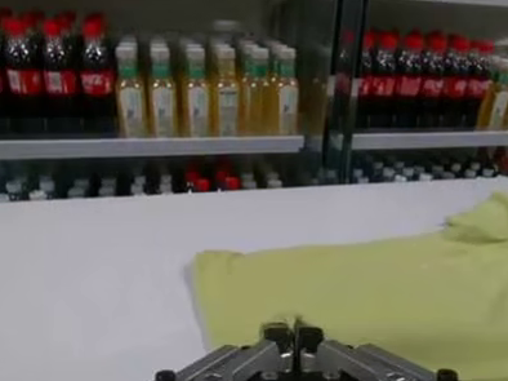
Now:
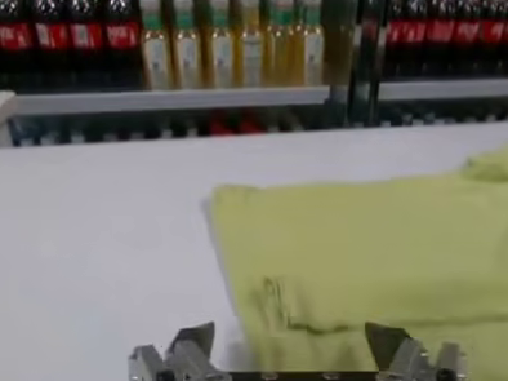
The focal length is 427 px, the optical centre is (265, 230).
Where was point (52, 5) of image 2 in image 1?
[25, 52]
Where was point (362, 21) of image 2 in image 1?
[335, 75]
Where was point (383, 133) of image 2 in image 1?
[361, 190]
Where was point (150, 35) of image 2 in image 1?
[125, 83]
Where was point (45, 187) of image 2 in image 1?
[13, 250]
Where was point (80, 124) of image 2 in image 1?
[50, 169]
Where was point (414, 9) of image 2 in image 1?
[383, 65]
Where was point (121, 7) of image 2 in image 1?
[97, 55]
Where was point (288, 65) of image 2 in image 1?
[263, 115]
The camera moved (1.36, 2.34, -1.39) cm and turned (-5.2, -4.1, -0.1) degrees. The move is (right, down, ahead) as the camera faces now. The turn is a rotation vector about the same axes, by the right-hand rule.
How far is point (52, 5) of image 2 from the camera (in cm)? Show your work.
Same point in image 1: (25, 52)
Lens distortion: small
Corrected for the turn = (25, 52) rotated by (5.2, 4.1, 0.1) degrees = (55, 12)
Shift in y = 12 - 5 = 7 px, too small to triangulate
Depth ≈ 86.0 cm
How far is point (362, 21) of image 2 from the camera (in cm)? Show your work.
Same point in image 1: (335, 75)
Lens distortion: small
Corrected for the turn = (335, 75) rotated by (5.2, 4.1, 0.1) degrees = (371, 27)
Shift in x = 371 - 362 = 9 px, too small to triangulate
Depth ≈ 89.3 cm
